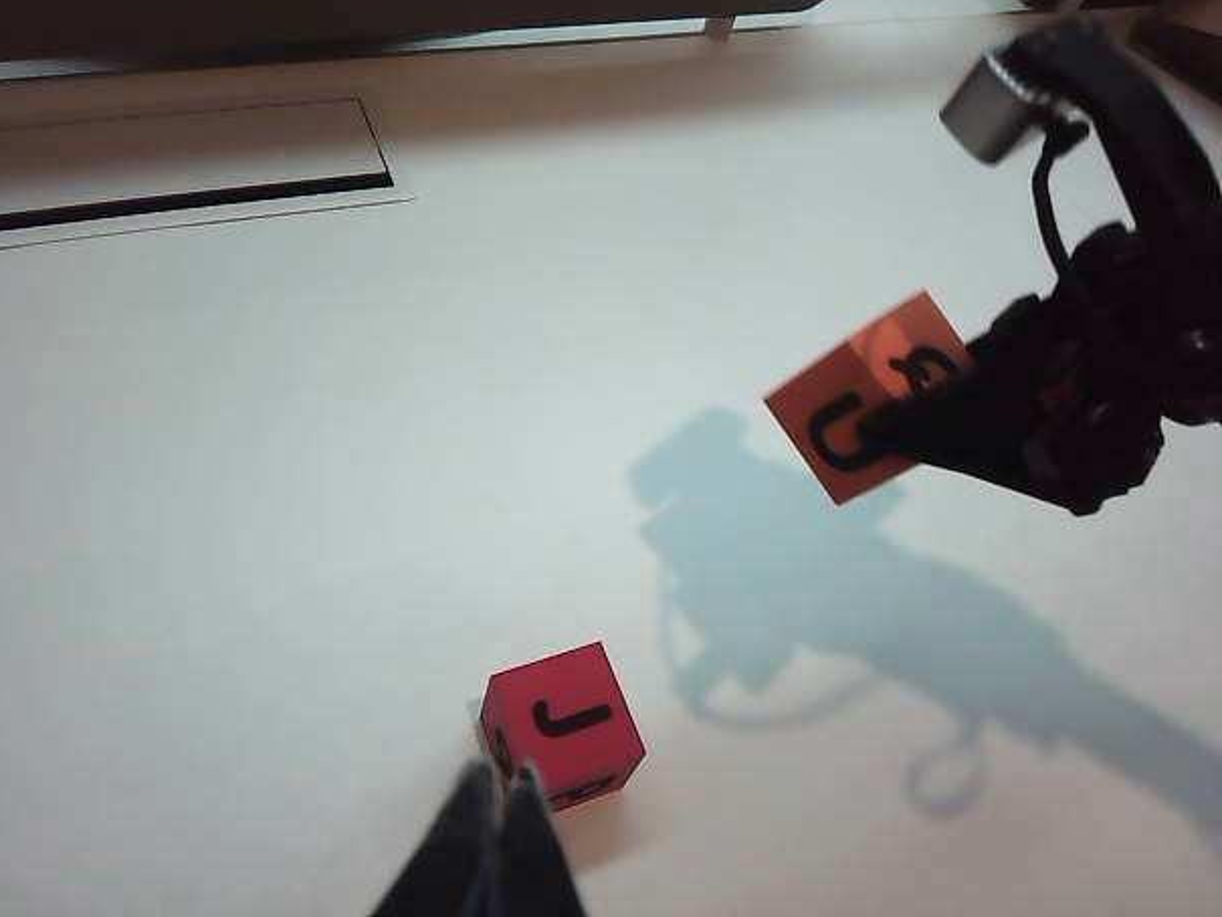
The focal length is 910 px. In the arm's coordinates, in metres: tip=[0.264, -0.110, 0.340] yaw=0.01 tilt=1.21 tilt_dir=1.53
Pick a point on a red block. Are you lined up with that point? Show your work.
Red block: at (562, 726)
Where the gripper would land if it went straight down: below the picture
Offset right in the picture ~ 0.033 m
Offset up in the picture ~ 0.121 m
Picture right, in the arm's axes = (cos(yaw), sin(yaw)) = (cos(0.01), sin(0.01)) = (1.000, 0.010)
Picture up, in the arm's axes = (-sin(yaw), cos(yaw)) = (-0.010, 1.000)
Move = offset right * picture right + offset up * picture up = 0.033 * (1.000, 0.010) + 0.121 * (-0.010, 1.000) = (0.032, 0.121) m
Goal = tip + move = (0.264, -0.110) + (0.032, 0.121) = (0.296, 0.011) m
Distance to move = sqrt(0.032**2 + 0.121**2) = 0.125 m
Lined up (within 0.02 m)? 0.125 >= 0.02, so no
